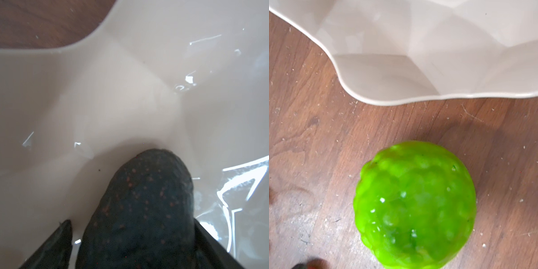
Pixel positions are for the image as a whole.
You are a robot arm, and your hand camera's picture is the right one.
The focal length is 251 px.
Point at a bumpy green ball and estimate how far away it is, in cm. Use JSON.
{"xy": [414, 205], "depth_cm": 12.7}
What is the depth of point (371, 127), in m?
0.205
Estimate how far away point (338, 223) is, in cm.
20.6
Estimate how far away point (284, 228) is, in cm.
21.4
